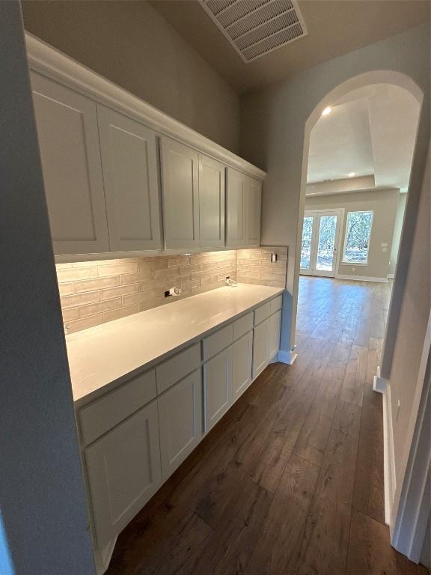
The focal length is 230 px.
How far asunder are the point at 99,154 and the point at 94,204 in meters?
0.25

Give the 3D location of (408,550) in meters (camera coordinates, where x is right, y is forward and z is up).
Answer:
(0.95, 1.12, -1.29)

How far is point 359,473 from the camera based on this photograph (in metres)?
1.53

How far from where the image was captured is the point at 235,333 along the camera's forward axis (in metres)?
1.84

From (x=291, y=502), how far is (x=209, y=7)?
3268mm

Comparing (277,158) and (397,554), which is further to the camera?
(277,158)

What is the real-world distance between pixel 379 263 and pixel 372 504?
25.1ft

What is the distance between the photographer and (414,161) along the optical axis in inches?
76.1

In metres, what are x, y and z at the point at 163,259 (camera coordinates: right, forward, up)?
(-0.44, 1.93, 0.24)

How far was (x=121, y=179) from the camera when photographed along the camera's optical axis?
4.13 feet

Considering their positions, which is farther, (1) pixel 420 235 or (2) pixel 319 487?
(1) pixel 420 235

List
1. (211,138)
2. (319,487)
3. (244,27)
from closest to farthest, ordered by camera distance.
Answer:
(319,487)
(244,27)
(211,138)

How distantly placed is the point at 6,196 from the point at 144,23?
1941mm

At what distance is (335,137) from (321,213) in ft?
14.0

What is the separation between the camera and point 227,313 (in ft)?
5.96

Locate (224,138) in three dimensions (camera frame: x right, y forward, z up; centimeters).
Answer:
(10, 249, 162)

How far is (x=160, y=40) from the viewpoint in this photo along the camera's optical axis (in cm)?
171

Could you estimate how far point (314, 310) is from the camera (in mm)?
4750

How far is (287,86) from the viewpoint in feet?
7.61

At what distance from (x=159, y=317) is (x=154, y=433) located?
2.50ft

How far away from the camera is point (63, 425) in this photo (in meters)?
0.68

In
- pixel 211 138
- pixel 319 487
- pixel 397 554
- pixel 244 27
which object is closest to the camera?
pixel 397 554

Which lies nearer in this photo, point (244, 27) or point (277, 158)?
point (244, 27)
